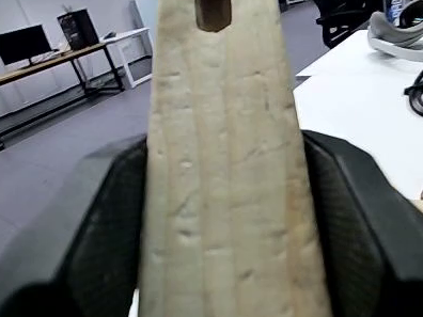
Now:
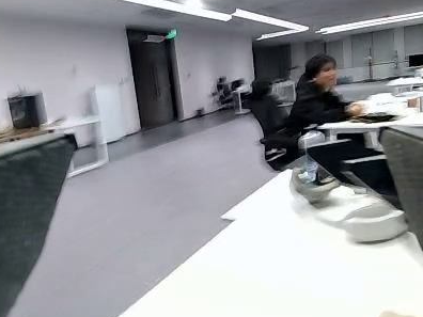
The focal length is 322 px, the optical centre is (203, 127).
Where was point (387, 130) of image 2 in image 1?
moved
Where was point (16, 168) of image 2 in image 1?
on the gripper
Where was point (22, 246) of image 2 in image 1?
on the gripper
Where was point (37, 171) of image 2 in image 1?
on the gripper
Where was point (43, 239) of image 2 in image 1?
on the gripper
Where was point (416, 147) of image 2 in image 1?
on the gripper
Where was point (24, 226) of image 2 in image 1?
on the gripper
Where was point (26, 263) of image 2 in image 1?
on the gripper
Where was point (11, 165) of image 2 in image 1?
on the gripper
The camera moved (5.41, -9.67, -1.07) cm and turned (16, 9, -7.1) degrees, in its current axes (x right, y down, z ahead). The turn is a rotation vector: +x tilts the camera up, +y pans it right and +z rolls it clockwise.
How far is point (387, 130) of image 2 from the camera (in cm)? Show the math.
In image 1: it moved, so can't triangulate
Estimated depth ≈ 9.2 cm
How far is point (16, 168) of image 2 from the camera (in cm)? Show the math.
In image 1: it moves with the camera, so can't triangulate
Estimated depth ≈ 6.7 cm
